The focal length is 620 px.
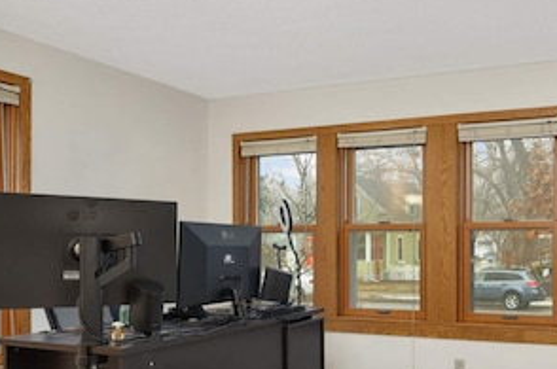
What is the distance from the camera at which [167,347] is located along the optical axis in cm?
283

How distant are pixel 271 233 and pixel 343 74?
1.55 m

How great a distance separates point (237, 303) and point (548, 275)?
226cm

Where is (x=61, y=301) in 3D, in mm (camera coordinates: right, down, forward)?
(-854, 486, 2682)

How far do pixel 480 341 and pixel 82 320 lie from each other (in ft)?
9.55

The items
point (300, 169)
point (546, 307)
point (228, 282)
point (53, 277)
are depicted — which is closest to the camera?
point (53, 277)

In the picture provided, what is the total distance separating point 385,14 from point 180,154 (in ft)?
8.23

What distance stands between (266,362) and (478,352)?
1755mm

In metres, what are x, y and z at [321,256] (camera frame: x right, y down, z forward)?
(0.36, 0.60, 5.14)

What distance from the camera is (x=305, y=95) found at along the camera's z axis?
17.6 feet

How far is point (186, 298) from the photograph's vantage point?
324 centimetres

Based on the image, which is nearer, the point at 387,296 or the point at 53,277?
the point at 53,277

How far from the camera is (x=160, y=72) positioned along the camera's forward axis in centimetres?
510

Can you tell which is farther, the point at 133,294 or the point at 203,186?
the point at 203,186

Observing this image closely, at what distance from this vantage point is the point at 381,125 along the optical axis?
16.2ft

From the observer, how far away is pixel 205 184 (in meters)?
5.80

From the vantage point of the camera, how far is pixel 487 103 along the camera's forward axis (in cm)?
449

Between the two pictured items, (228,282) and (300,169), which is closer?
(228,282)

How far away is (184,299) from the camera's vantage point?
127 inches

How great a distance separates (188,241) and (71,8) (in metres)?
1.52

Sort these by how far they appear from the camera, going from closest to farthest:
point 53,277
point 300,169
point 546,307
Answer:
point 53,277, point 546,307, point 300,169

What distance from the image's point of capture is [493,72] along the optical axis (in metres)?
4.49

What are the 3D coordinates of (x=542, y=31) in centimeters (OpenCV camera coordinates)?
(161, -94, 368)
